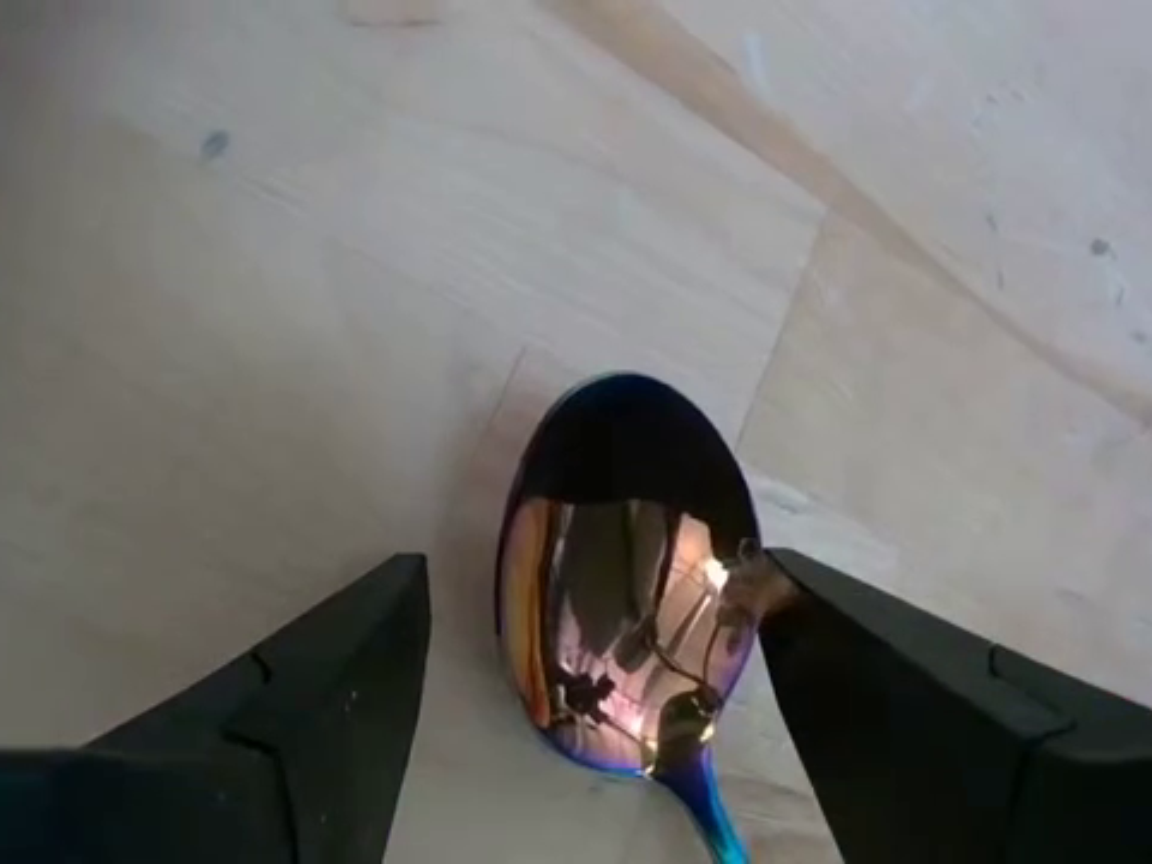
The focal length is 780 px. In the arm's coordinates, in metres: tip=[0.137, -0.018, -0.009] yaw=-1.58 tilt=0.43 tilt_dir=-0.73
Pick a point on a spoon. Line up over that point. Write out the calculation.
Spoon: pixel (632, 574)
Spot straight below the gripper: (584, 575)
Offset right in the image ≈ 0.004 m
Offset up in the image ≈ 0.001 m
Image right, in the arm's axes = (cos(yaw), sin(yaw)) = (cos(-1.58), sin(-1.58)) = (-0.009, -1.000)
Image up, in the arm's axes = (-sin(yaw), cos(yaw)) = (1.000, -0.009)
Move = offset right × image right + offset up × image up = 0.004 × (-0.009, -1.000) + 0.001 × (1.000, -0.009) = (0.001, -0.004) m
Target = tip + move = (0.137, -0.018) + (0.001, -0.004) = (0.138, -0.022) m
Distance to move = √(0.001² + (-0.004)²) = 0.004 m
Already lined up (within 0.02 m)? 0.004 < 0.02, so yes
